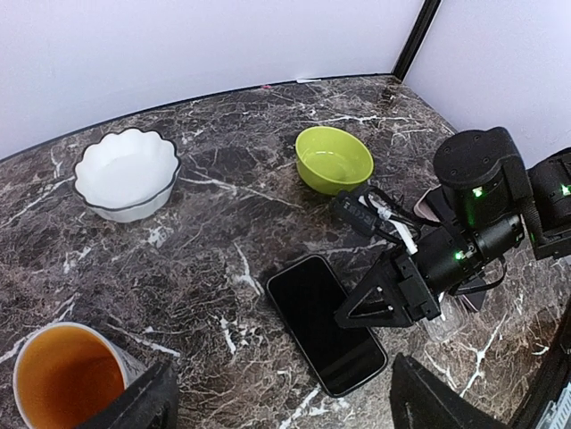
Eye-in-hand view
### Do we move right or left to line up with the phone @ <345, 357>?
From what I can see, right.

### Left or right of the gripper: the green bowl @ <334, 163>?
I'm going with right.

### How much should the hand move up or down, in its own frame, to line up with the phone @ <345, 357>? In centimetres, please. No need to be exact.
It's 17 cm down in the gripper's frame.

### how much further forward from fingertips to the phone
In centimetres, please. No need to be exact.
15 cm ahead.

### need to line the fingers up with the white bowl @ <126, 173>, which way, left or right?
Left, that's it.

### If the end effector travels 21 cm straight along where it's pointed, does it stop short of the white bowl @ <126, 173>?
Yep.

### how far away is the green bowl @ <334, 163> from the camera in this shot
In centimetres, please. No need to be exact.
It's roughly 45 cm from the lens.

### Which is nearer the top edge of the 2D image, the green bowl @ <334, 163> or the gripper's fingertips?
The green bowl @ <334, 163> is closer to the top edge than the gripper's fingertips.

